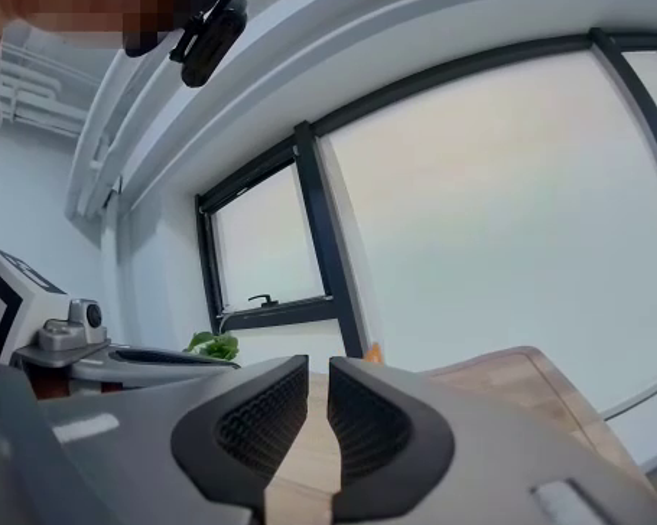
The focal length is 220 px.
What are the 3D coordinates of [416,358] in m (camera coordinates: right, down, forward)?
(0.361, 0.396, 0.827)

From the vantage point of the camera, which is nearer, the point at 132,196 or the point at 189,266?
the point at 189,266

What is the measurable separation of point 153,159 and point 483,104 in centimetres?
181.4

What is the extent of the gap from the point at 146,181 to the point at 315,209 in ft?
4.452

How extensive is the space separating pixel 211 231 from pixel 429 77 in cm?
145.4

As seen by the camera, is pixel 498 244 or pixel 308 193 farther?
pixel 308 193

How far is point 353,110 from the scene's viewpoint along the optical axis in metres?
0.871

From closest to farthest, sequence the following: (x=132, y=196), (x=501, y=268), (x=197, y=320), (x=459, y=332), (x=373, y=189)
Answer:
(x=501, y=268), (x=459, y=332), (x=373, y=189), (x=197, y=320), (x=132, y=196)

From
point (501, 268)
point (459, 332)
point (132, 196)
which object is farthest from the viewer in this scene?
point (132, 196)

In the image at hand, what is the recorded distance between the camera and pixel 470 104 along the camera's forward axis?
687mm

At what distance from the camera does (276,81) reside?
2.346ft

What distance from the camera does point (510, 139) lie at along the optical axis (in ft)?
2.067

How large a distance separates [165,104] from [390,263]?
1.240 meters

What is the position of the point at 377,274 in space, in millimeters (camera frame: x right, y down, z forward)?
(205, 52, 900)

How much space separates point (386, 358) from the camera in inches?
34.57

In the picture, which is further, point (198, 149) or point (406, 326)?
point (198, 149)

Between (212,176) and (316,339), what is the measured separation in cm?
111.2

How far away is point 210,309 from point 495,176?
1.610m

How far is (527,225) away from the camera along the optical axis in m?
0.628

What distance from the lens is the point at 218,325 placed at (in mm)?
1249

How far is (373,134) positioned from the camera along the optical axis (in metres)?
0.887

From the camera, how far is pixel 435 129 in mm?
764

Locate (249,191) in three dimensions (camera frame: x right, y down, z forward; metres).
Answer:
(-0.452, -0.406, 1.165)
